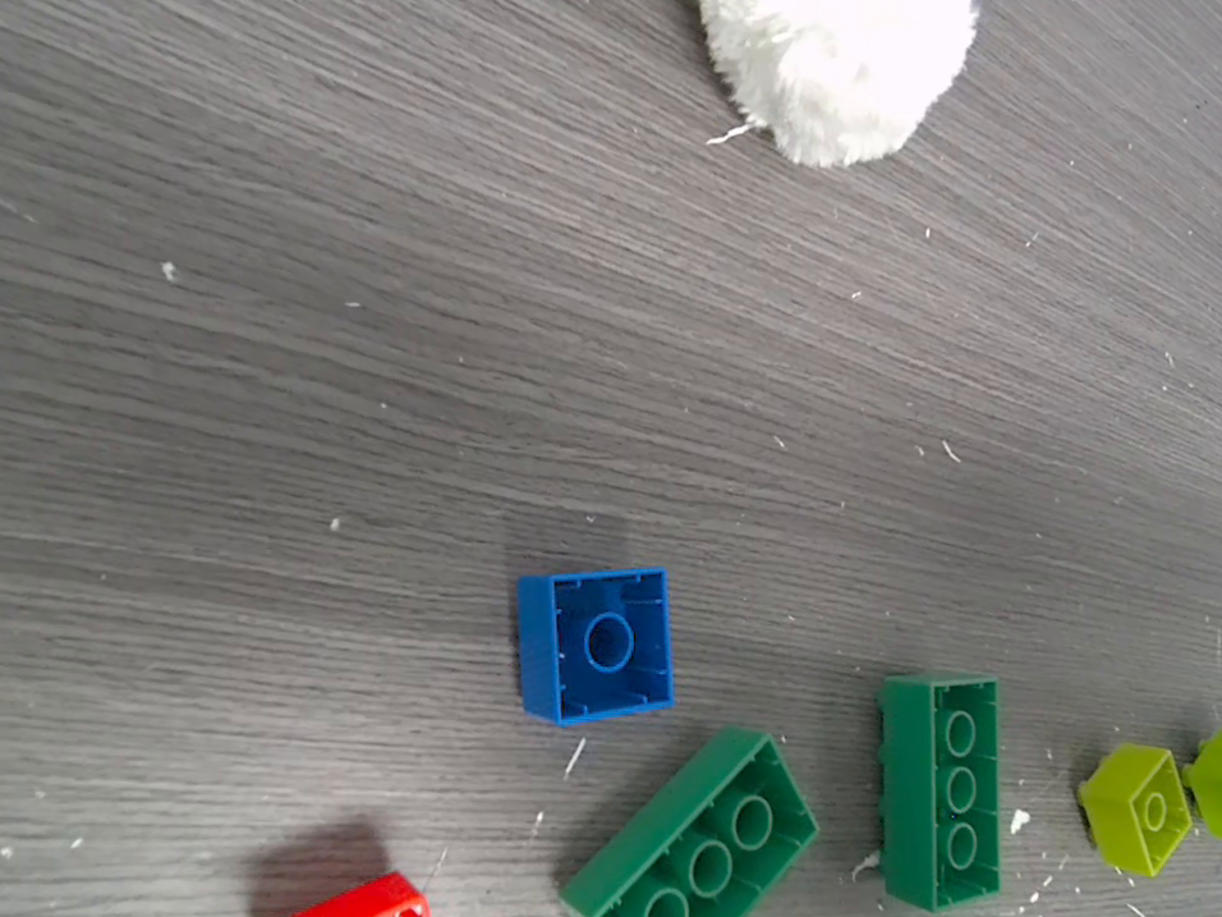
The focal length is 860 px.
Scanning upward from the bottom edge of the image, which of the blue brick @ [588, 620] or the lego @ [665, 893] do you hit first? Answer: The lego
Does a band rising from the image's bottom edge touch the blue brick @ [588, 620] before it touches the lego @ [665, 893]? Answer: No
